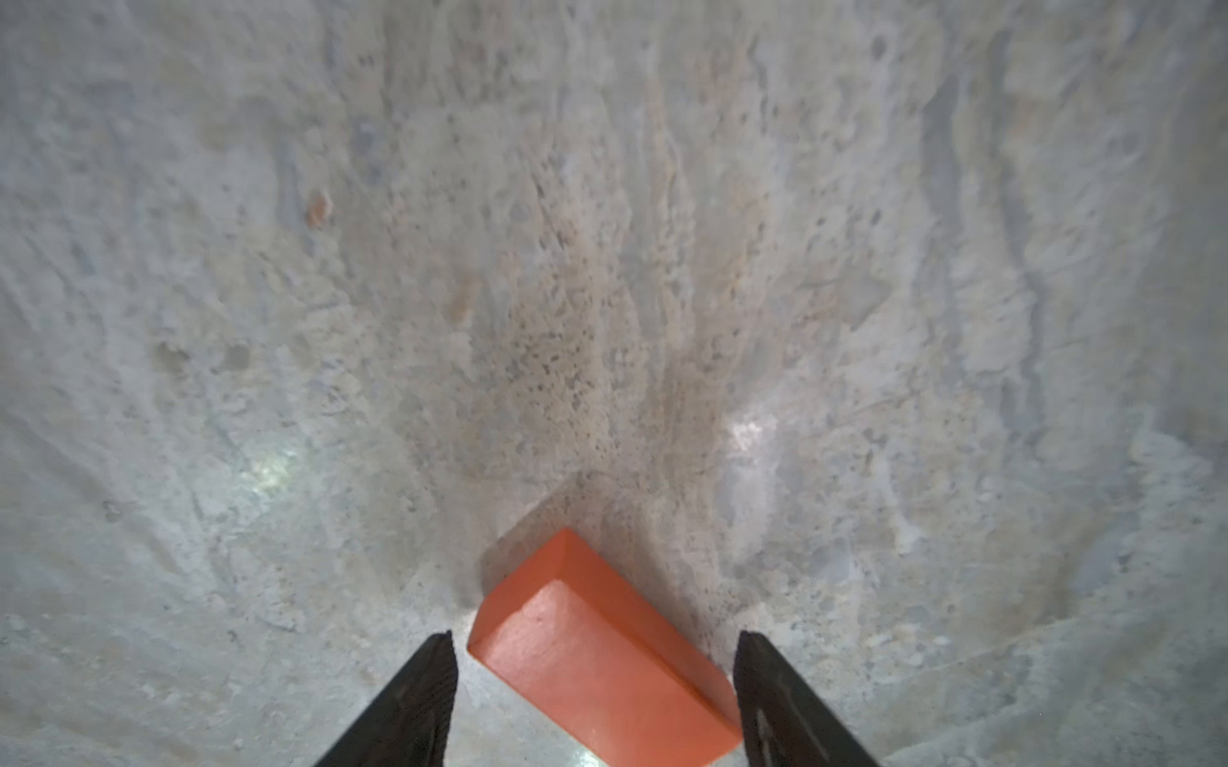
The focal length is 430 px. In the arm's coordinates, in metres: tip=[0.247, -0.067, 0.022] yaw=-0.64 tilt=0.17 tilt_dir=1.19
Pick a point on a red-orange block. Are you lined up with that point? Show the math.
Red-orange block: at (584, 670)
Where the gripper would land: (586, 661)
Gap right in the image ≈ 0.000 m
Gap up in the image ≈ 0.001 m
Image right, in the arm's axes = (cos(yaw), sin(yaw)) = (cos(-0.64), sin(-0.64)) = (0.802, -0.597)
Image up, in the arm's axes = (-sin(yaw), cos(yaw)) = (0.597, 0.802)
Move = gap right × image right + gap up × image up = 0.000 × (0.802, -0.597) + 0.001 × (0.597, 0.802) = (0.001, 0.001) m
Goal = tip + move = (0.247, -0.067) + (0.001, 0.001) = (0.248, -0.066) m
Distance to move = √(0.001² + 0.001²) = 0.001 m
Lined up (within 0.02 m)? 0.001 < 0.02, so yes
